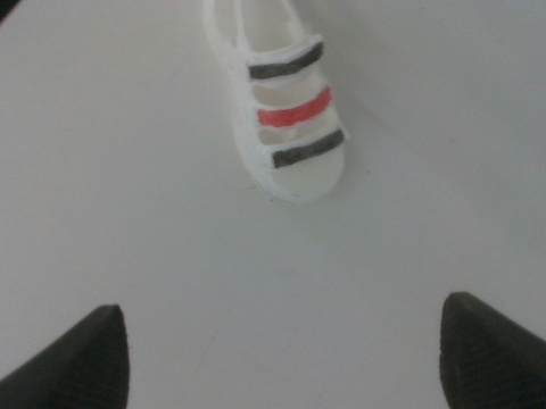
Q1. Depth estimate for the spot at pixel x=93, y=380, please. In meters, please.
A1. It's roughly 0.096 metres from the lens.

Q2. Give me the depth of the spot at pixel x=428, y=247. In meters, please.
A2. 0.316 metres, roughly.

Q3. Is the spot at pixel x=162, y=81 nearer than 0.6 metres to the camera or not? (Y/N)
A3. Y.

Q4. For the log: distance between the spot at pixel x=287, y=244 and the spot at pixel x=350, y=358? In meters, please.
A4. They're about 0.078 metres apart.

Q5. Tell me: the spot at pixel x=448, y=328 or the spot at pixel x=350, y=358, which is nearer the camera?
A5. The spot at pixel x=448, y=328 is nearer the lens.

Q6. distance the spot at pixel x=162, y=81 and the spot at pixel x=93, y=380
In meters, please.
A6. Estimated: 0.219 metres.

